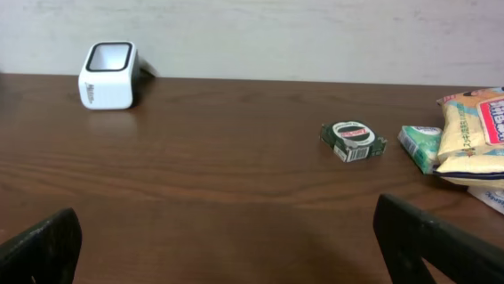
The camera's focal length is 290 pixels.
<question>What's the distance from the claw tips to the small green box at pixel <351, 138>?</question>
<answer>13.4 in</answer>
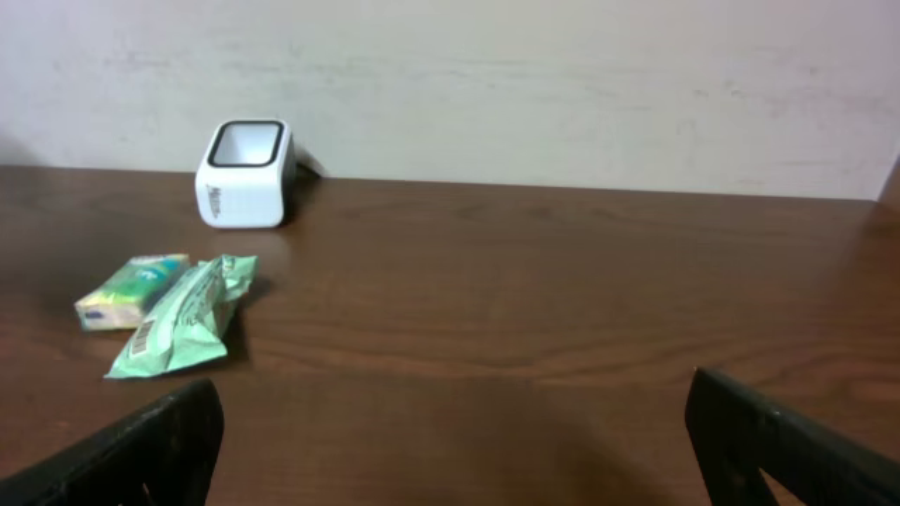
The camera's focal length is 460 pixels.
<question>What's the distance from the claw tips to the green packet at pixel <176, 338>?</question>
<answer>10.6 in</answer>
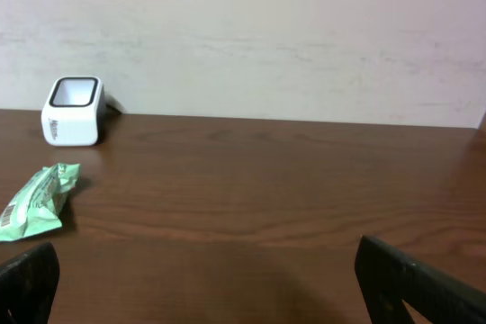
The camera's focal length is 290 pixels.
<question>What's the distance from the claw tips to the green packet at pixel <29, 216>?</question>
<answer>10.6 in</answer>
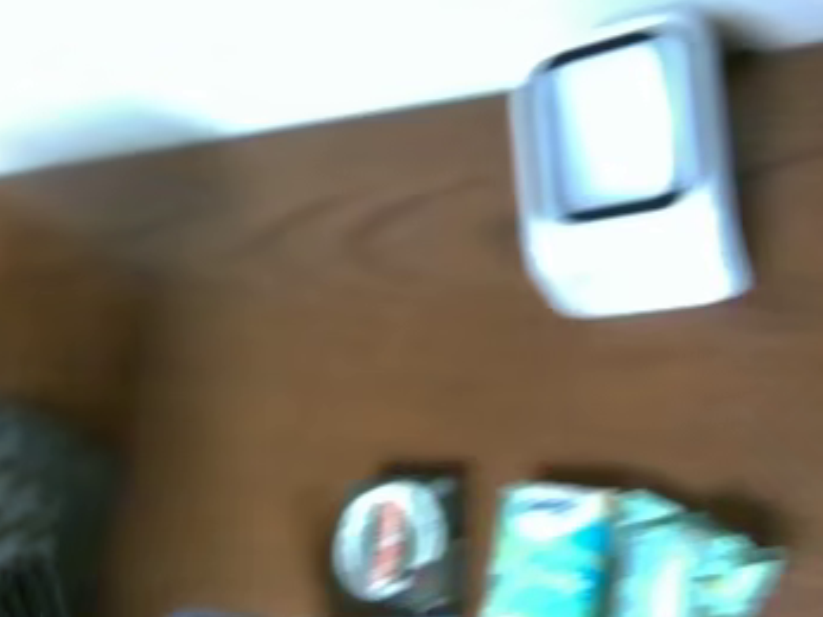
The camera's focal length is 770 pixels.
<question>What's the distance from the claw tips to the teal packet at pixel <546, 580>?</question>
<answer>10.3 in</answer>
